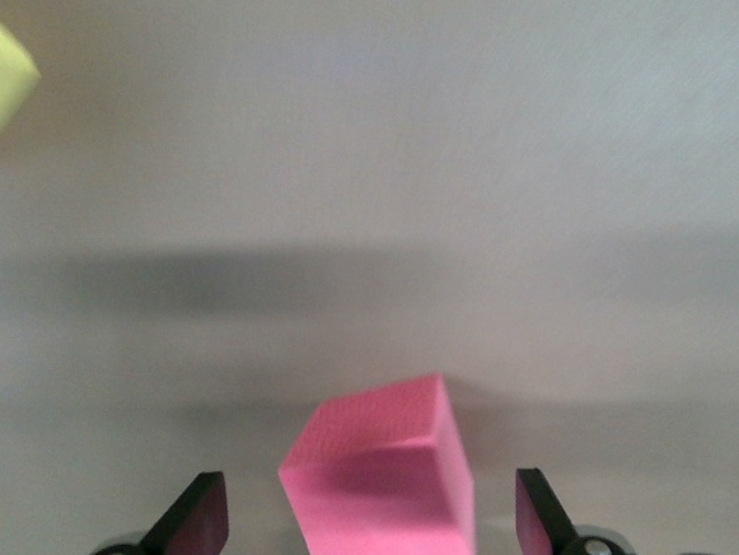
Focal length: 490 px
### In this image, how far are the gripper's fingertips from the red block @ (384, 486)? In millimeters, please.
approx. 6 mm

